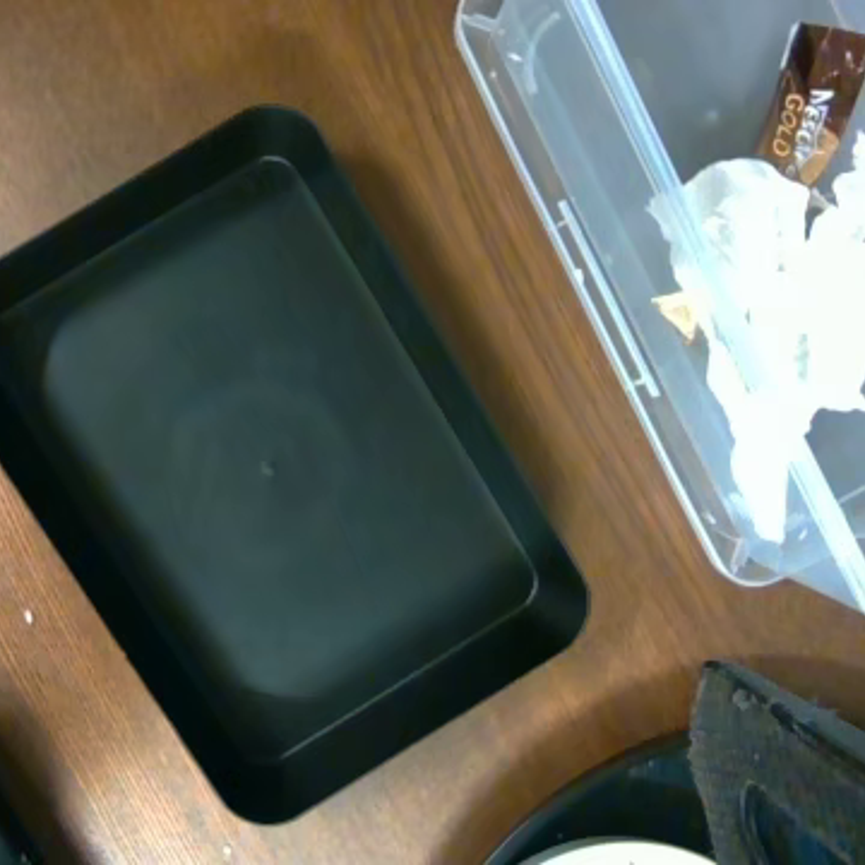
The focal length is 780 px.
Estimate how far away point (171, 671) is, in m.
0.37
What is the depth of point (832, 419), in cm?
38.6
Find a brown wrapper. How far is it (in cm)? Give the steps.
Location: (827, 58)
Edges: (776, 92), (849, 114)
Apparent size = √((849 - 776)² + (114 - 92)²) = 76 px
Physical size ≈ 3.4 cm
Depth = focal length · physical size / apparent size = 780 · 3.4 / 76 = 34.9 cm
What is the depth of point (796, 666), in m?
0.40
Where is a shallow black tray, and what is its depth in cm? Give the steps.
Location: (198, 364)
Edges: (98, 202), (426, 731)
Apparent size = √((426 - 98)² + (731 - 202)²) = 622 px
Physical size ≈ 28.4 cm
Depth = focal length · physical size / apparent size = 780 · 28.4 / 622 = 35.6 cm
